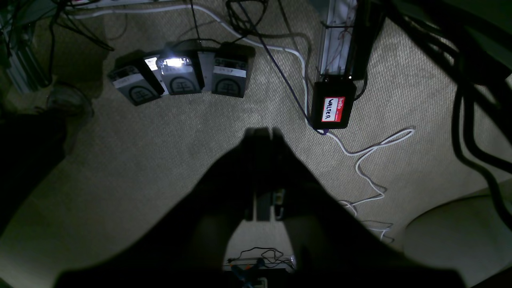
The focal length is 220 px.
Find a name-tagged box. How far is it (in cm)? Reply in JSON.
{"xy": [333, 105], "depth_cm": 53.3}
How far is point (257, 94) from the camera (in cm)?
60.1
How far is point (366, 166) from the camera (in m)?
0.777
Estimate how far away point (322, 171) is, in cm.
79.3
